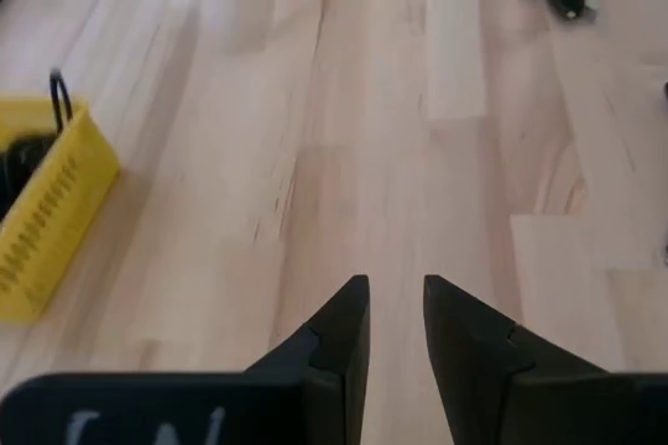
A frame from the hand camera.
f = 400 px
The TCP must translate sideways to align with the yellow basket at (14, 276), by 22 cm to the left.
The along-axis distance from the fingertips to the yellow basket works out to 11 cm.
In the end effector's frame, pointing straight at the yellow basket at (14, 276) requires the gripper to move down.
